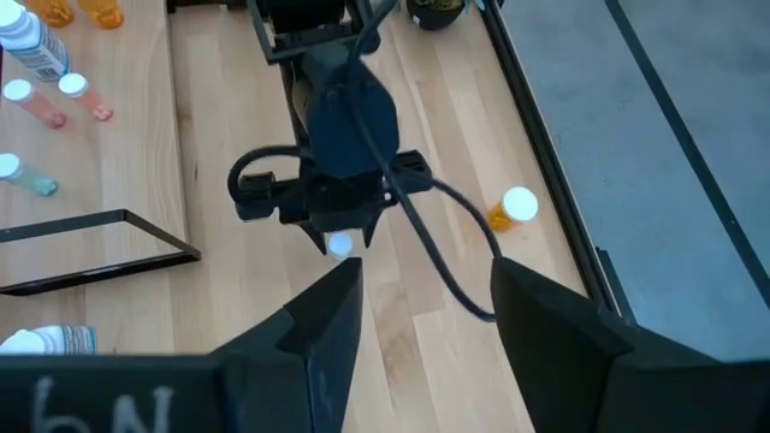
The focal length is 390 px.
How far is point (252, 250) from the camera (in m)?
0.493
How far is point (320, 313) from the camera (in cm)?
7.4
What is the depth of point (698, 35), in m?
1.993
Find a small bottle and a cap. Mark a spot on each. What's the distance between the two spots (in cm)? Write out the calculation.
Small bottle: pixel (19, 173), depth ≈ 39.2 cm
Cap: pixel (520, 200), depth ≈ 48.7 cm
Offset across the image ≈ 54.7 cm
Depth offset = 48.7 - 39.2 = 9.5 cm
Distance = √(offset across the image² + depth offset²) = √(54.7² + 9.5²) = 55.5 cm
